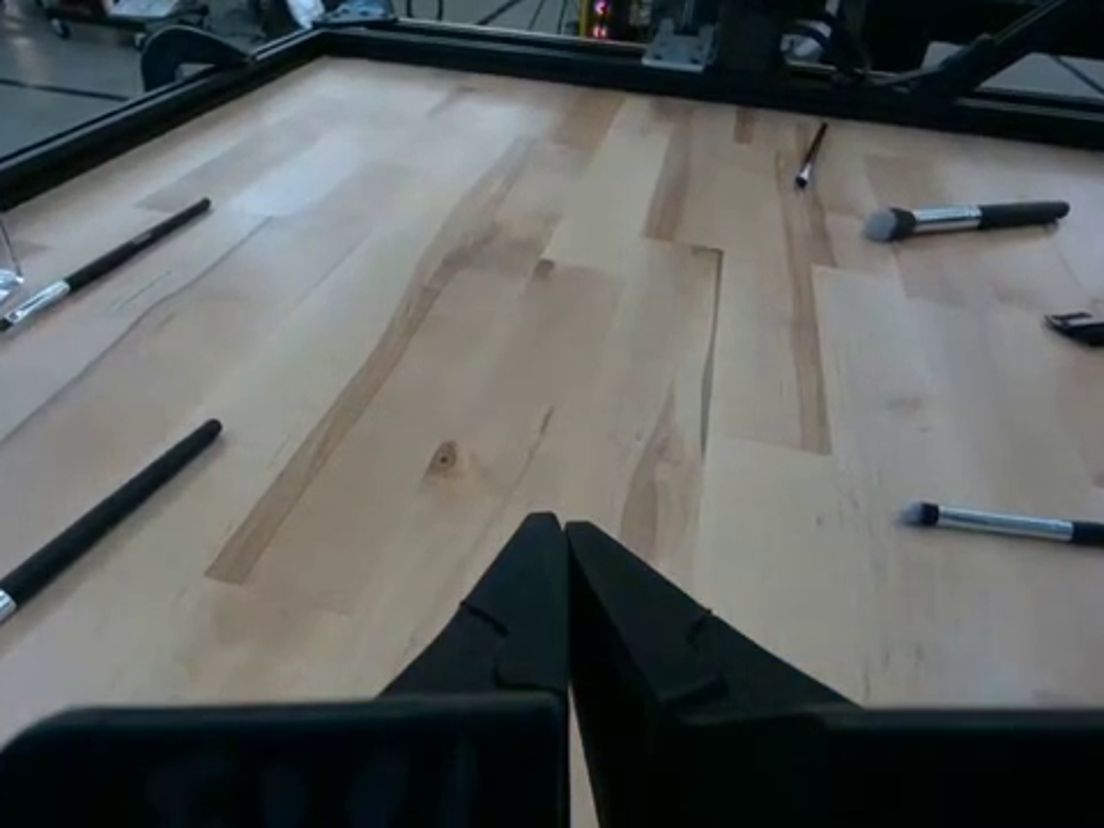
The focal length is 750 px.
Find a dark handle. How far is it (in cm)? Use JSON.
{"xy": [24, 583], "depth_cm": 19.5}
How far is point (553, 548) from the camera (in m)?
0.093
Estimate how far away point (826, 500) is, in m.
0.242
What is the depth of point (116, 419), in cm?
25.6
